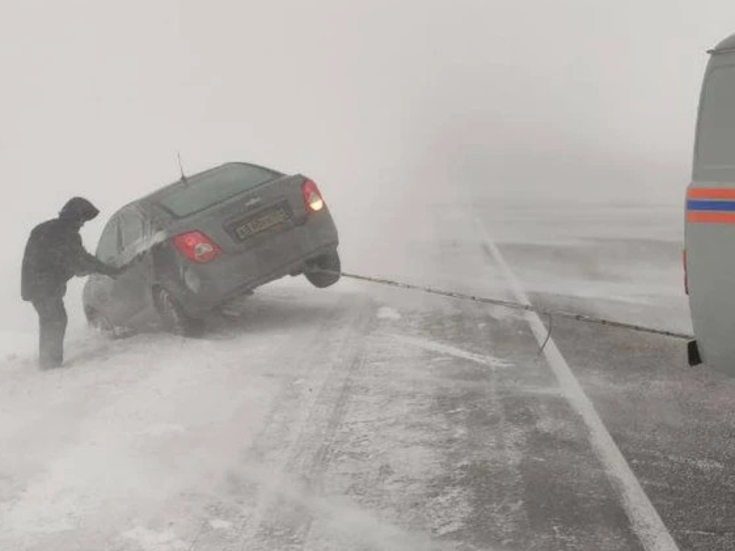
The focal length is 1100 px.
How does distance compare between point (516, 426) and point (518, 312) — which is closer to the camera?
point (516, 426)

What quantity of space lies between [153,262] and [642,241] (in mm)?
9135

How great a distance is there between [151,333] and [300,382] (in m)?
3.62

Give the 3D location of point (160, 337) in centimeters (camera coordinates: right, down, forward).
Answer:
(-208, 62, 1114)

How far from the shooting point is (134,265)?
439 inches

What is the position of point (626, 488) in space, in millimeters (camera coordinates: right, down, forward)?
(1306, 1074, 5589)

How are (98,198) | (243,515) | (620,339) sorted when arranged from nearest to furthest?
(243,515) → (620,339) → (98,198)

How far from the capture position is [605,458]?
611 cm

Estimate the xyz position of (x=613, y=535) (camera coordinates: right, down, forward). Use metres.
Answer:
(1.10, 1.16, 4.97)

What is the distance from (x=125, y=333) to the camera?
1250 centimetres

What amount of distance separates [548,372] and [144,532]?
12.7ft

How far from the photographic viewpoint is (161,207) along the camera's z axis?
10.9 m

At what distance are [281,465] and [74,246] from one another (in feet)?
16.8

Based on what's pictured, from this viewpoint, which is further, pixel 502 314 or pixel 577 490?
pixel 502 314

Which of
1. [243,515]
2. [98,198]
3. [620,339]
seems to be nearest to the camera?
[243,515]

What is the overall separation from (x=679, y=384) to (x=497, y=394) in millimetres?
1306

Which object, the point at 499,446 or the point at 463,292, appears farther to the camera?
the point at 463,292

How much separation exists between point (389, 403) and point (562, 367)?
1.63 m

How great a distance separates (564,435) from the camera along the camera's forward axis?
21.7ft

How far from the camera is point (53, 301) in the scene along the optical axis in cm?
1070

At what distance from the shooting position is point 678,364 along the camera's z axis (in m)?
8.50

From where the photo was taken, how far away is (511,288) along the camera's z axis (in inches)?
501

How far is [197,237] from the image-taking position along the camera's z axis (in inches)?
405
